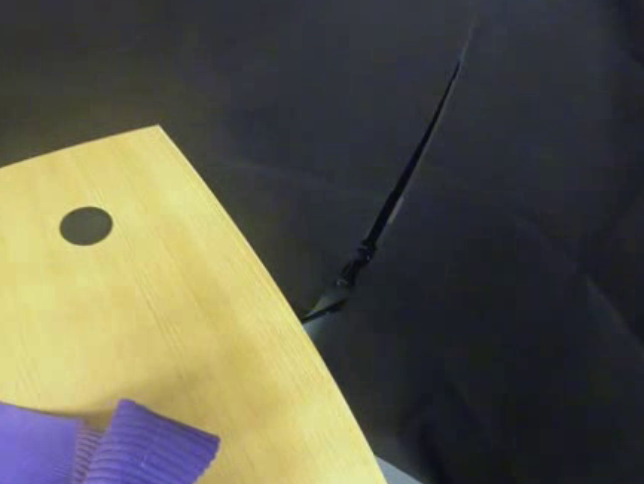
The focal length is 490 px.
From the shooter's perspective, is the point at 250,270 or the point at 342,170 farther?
the point at 342,170

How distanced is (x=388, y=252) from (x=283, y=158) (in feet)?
1.088

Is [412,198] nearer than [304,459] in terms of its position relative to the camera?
No

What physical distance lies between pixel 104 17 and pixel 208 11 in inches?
3.97

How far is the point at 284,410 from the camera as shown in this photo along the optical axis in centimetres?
36.8

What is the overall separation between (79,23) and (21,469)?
43.5cm

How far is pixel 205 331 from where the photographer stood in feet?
1.304

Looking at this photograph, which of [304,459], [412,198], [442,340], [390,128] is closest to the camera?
[304,459]

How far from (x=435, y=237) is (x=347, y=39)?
1.376 ft

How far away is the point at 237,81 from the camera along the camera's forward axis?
20.47 inches

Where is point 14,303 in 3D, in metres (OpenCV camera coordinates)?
(-0.274, 0.057, 0.361)

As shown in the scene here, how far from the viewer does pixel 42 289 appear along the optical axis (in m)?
0.380

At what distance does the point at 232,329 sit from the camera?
40.5 cm

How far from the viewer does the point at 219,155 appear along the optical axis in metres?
0.616

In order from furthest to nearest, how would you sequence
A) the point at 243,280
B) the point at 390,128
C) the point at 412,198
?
the point at 412,198 > the point at 390,128 > the point at 243,280

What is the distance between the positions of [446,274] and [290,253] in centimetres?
29.2

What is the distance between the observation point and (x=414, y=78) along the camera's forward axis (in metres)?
0.636

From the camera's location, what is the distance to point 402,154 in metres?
0.751

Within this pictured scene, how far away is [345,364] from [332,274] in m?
0.276

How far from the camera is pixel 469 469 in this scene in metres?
1.019

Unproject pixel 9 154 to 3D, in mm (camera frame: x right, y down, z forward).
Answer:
(-336, -130, 454)

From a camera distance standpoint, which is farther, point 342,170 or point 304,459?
point 342,170

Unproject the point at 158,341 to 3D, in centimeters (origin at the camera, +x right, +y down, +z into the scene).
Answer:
(-13.6, 9.5, 37.7)
